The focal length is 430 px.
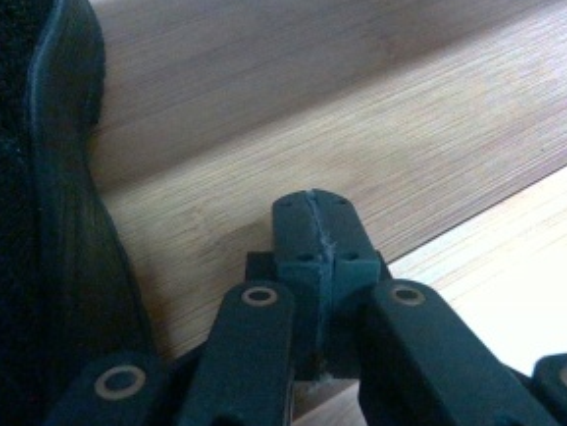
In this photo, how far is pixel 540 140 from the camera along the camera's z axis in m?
0.135

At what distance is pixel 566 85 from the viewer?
5.77 inches

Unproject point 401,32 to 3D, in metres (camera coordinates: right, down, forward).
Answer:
(0.044, -0.068, 0.161)

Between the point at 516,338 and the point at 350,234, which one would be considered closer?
the point at 350,234

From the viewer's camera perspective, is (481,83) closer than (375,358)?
No

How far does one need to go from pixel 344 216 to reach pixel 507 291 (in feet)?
0.179

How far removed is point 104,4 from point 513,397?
19.1 cm

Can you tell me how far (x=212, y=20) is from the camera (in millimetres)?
167

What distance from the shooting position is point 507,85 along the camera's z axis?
14.7 centimetres

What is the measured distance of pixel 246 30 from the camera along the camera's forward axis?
16.3 cm

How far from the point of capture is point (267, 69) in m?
0.153

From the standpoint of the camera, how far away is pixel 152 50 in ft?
0.522

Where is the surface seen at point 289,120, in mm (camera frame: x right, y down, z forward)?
(2, -30, 141)

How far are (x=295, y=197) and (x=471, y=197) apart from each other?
59 millimetres

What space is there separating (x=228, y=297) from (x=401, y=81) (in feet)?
0.359

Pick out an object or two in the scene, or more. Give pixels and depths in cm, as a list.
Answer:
- bottom shelf board (344, 106): 14.3 cm

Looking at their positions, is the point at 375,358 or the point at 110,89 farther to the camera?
the point at 110,89

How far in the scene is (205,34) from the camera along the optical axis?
16.3cm
